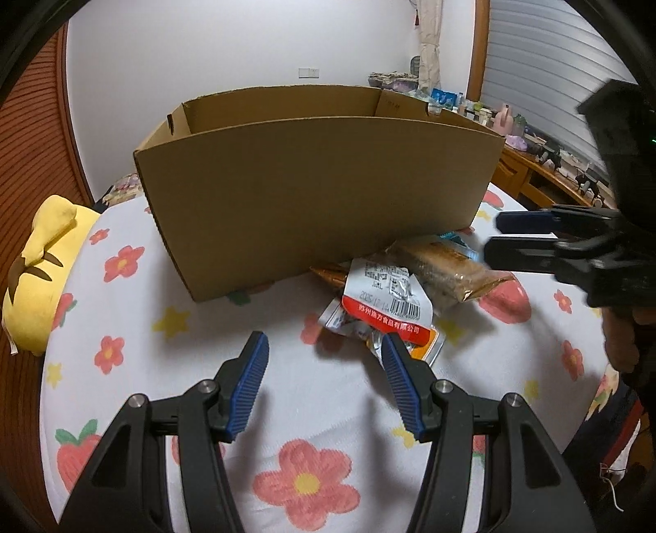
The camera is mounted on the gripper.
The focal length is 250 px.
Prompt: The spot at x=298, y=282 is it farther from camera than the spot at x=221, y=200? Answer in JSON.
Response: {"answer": true}

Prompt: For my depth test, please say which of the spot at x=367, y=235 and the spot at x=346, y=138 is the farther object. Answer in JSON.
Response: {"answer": "spot at x=367, y=235"}

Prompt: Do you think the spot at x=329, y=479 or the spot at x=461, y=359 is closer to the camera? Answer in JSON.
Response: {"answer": "spot at x=329, y=479"}

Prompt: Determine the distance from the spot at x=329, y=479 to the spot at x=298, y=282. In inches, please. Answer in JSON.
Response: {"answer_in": 5.6}

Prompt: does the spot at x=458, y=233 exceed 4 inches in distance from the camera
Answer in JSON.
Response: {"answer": true}

